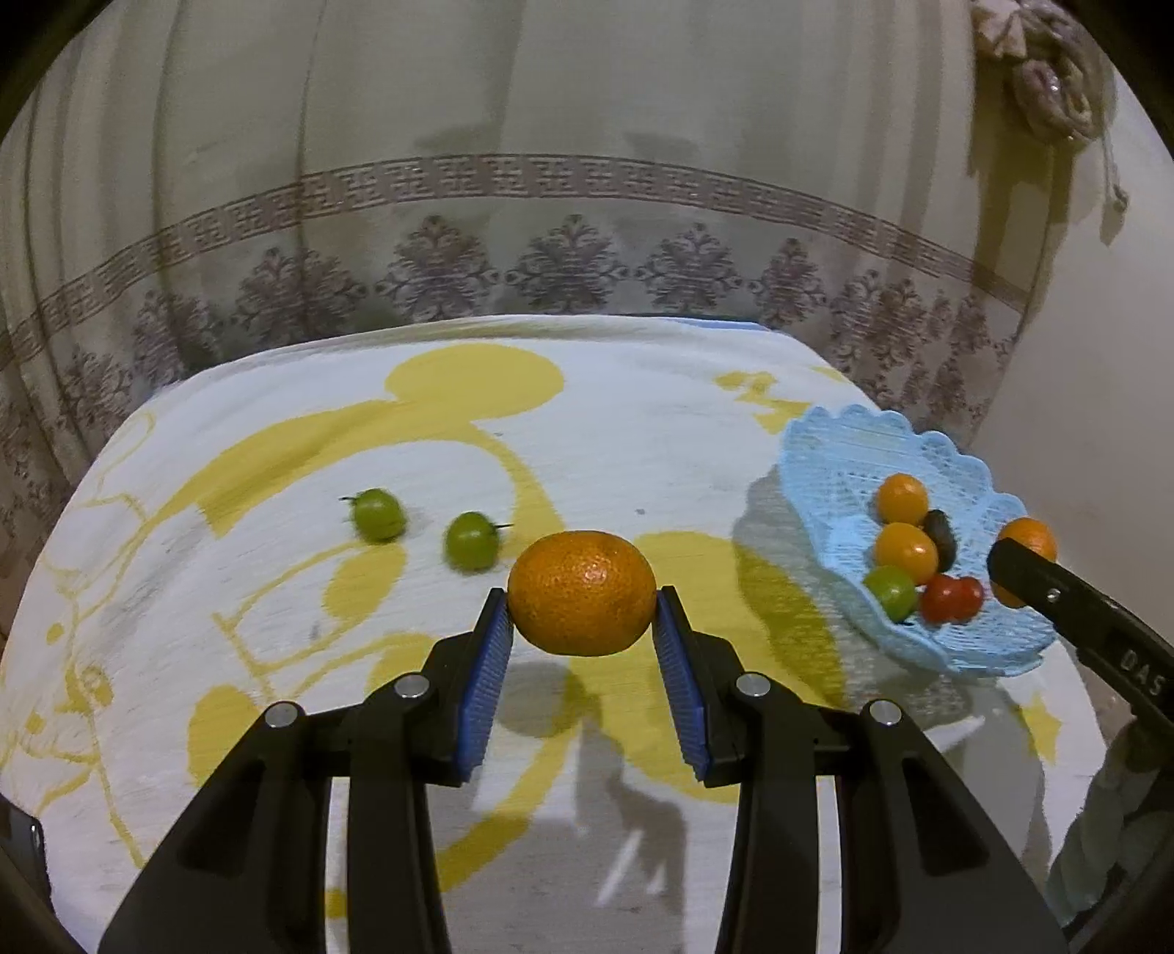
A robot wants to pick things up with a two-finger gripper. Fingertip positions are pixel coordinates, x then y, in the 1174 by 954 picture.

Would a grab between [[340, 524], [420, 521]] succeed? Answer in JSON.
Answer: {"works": true}

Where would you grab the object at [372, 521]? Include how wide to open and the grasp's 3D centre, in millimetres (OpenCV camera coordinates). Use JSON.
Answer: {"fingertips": [[362, 556], [390, 488]], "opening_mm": 53, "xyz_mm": [-118, 20, 240]}

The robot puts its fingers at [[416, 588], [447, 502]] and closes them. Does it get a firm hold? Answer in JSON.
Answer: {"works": false, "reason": "slips"}

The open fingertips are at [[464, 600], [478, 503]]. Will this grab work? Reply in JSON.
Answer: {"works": true}

